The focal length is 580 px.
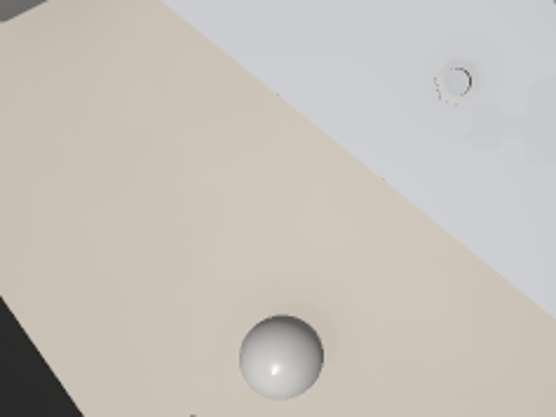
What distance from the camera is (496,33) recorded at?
1.160 feet

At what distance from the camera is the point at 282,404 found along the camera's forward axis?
436 millimetres

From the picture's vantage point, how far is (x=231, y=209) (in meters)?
0.417

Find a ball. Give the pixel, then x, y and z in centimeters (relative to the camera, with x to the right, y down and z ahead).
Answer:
(280, 357), at (0.3, 9.5, 37.0)

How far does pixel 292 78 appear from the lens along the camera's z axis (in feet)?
1.279
